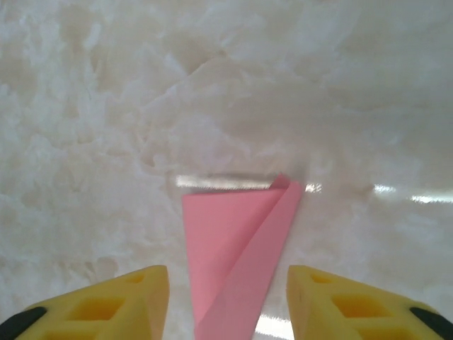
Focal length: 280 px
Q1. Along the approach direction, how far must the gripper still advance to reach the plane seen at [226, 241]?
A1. 0.084m

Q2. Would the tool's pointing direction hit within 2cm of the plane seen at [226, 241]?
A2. No

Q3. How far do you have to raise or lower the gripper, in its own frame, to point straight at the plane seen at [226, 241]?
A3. Down 0.053m

